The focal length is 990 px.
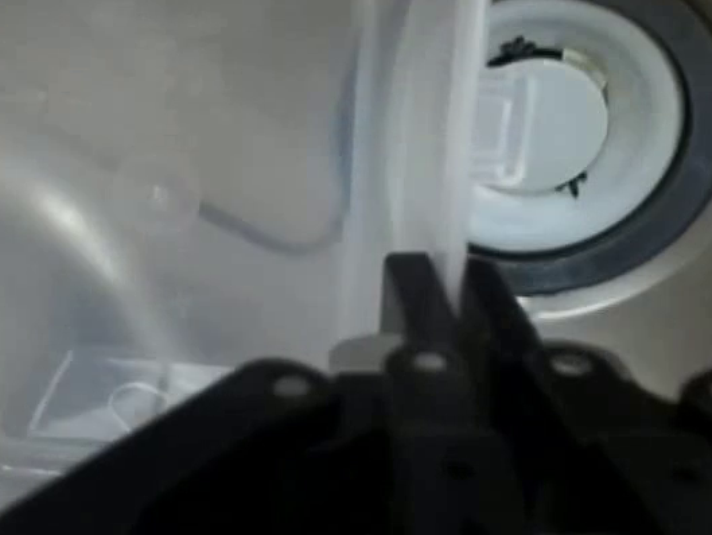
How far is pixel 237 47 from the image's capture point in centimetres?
22.7

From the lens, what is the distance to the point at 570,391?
125 mm

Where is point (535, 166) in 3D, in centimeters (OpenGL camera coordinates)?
(9.1, 5.3, -51.8)

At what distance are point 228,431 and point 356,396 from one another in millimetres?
24

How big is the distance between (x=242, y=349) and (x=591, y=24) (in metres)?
0.284

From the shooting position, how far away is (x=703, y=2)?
45.0 centimetres

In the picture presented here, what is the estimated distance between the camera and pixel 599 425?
11.7 centimetres

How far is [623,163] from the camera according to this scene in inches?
20.33

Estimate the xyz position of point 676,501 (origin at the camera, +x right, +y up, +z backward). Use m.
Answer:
(0.030, -0.022, -0.098)

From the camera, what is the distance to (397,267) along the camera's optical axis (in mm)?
166

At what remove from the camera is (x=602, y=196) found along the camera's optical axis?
526mm

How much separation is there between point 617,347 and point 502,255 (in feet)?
0.263

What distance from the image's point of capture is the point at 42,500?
98 millimetres

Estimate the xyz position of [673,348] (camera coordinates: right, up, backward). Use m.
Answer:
(0.169, -0.043, -0.551)

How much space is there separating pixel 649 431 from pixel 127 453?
0.056 metres

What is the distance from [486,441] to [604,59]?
0.416 meters

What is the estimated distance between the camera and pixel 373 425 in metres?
0.124
